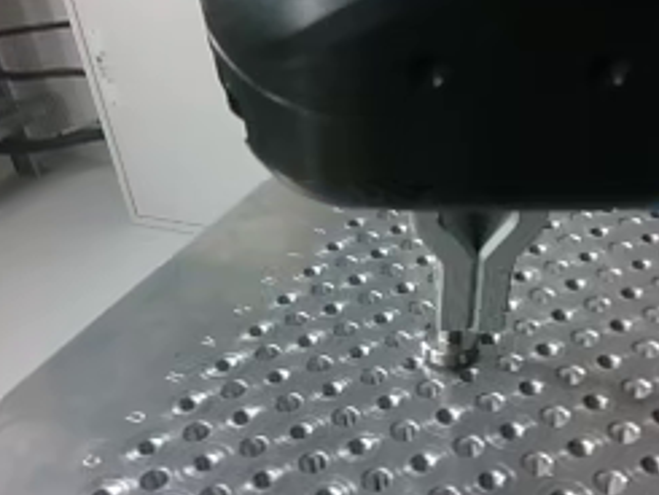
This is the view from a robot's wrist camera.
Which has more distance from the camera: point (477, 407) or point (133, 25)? point (133, 25)
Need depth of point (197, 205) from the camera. 177.5 cm
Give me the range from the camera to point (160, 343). 29.6 cm
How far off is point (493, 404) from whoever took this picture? 24.9 cm
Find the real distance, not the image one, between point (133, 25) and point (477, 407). 146.8 cm
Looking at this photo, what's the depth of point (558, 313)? 28.3 cm
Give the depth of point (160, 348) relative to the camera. 29.4 cm
